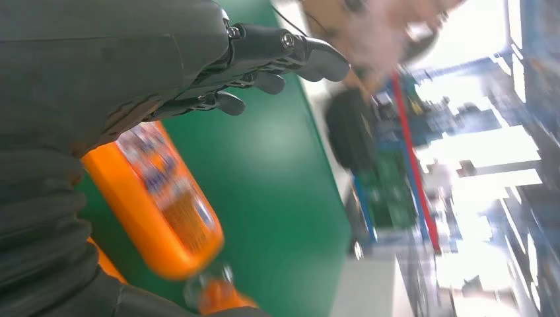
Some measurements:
Q: Guess how far point column 88, row 213 is from the lens. Give it in mm. Leave out the unit.
A: 264
